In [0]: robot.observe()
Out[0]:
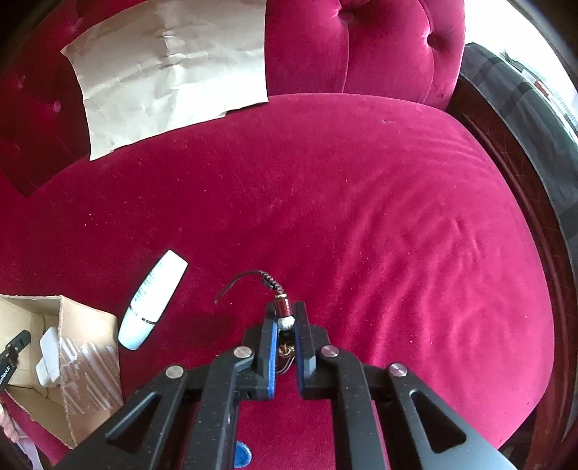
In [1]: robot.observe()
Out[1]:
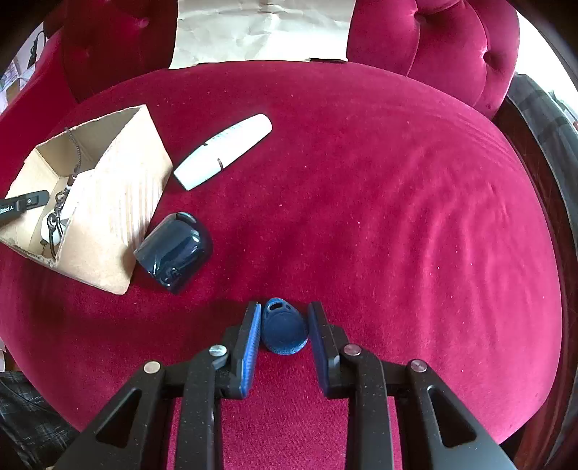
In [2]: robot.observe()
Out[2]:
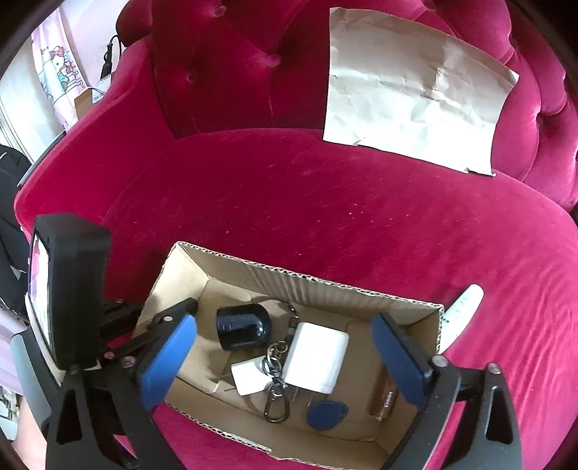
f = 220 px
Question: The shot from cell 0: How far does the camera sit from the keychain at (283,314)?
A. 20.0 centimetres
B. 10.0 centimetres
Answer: B. 10.0 centimetres

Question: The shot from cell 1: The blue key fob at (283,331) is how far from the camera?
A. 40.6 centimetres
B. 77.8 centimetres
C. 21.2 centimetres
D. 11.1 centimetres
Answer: D. 11.1 centimetres

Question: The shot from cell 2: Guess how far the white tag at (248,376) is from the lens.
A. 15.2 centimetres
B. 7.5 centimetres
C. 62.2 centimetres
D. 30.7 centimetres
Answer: A. 15.2 centimetres

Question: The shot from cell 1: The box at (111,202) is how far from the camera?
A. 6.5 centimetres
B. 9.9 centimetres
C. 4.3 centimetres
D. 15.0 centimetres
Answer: B. 9.9 centimetres

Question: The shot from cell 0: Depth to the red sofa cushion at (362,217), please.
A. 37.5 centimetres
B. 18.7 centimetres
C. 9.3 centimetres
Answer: B. 18.7 centimetres

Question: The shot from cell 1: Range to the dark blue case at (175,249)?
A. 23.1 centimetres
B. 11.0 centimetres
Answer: B. 11.0 centimetres

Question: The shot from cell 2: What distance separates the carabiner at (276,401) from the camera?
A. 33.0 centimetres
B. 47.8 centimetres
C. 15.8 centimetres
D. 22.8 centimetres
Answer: C. 15.8 centimetres

